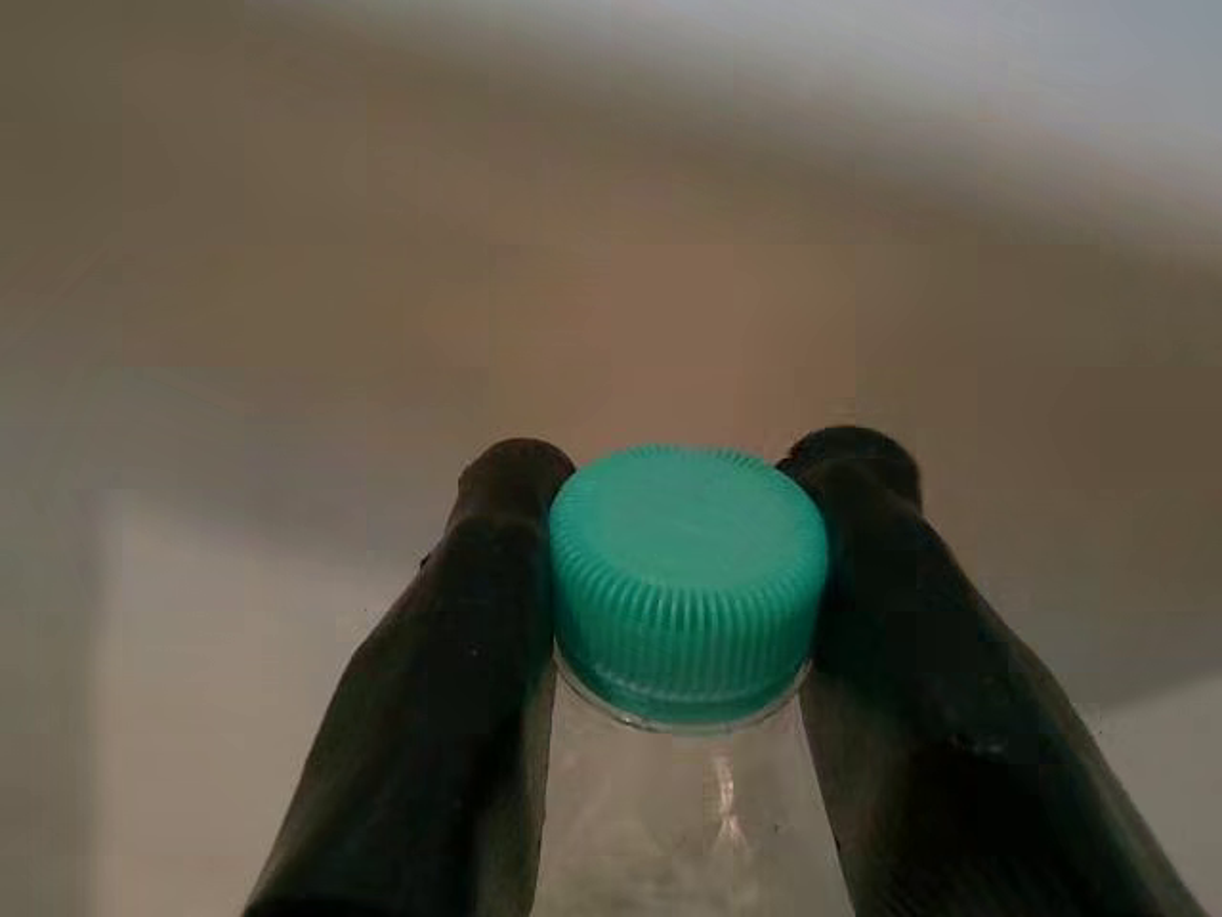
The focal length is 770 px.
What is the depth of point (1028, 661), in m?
0.064
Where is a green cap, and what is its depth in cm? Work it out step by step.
Position in the image: (690, 553)
Opposite edges: (556, 584), (821, 584)
Span in pixels = 821 − 556 = 265 px
True span ≈ 2.6 cm
Distance from the camera = focal length × true span ÷ span in pixels = 770 × 2.6 ÷ 265 = 7.6 cm
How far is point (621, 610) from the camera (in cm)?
7.2
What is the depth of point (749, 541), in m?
0.077
